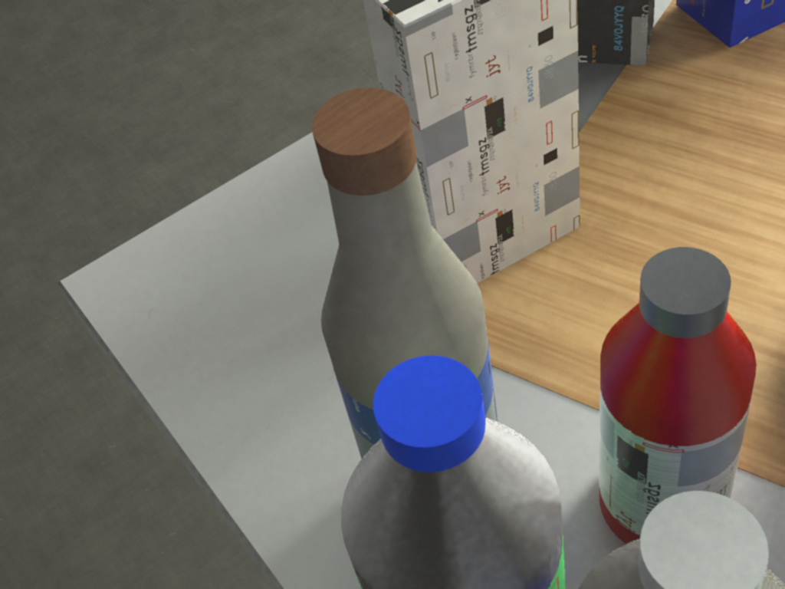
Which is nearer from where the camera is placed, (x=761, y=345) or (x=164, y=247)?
(x=761, y=345)

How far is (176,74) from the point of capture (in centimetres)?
181.7

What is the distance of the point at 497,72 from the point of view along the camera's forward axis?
0.489 metres

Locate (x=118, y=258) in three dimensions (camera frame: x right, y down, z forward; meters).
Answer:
(-0.158, -0.021, 0.635)

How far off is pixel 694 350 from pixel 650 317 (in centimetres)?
2.0

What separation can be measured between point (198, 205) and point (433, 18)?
0.818 ft

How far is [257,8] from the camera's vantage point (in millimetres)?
1902

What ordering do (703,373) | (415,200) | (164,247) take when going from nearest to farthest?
1. (415,200)
2. (703,373)
3. (164,247)

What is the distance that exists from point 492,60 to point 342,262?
0.156m

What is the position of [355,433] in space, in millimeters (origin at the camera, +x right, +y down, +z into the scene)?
(-15, 56, 441)

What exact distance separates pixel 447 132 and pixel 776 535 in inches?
8.95

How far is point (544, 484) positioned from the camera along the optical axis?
1.110 feet

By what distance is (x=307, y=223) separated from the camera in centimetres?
63.1

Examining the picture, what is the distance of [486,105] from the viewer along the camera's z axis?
1.638 ft

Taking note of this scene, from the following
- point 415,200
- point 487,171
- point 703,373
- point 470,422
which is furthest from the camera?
point 487,171

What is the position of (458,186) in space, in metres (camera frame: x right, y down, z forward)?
(0.031, -0.051, 0.525)

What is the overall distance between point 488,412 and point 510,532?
0.114 metres

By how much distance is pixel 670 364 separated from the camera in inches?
15.13

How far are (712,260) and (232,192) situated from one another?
1.145 ft

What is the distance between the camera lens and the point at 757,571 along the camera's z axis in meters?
0.260

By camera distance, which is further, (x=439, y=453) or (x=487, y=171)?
(x=487, y=171)

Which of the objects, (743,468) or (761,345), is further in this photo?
(761,345)

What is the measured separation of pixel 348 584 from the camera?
487 mm
